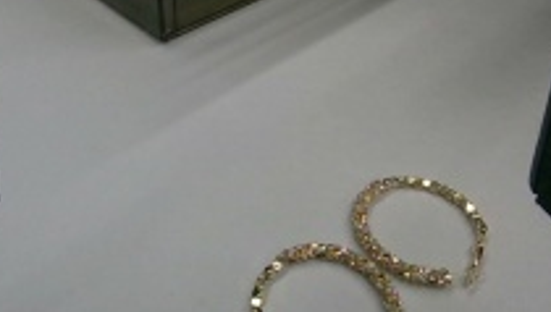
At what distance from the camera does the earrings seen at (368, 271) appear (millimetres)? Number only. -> 183
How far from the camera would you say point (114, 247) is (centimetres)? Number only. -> 18.4
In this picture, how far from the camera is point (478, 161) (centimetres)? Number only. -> 22.4
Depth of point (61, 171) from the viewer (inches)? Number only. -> 8.1
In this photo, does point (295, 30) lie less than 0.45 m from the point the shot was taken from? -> Yep
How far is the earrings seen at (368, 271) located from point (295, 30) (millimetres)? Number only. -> 141
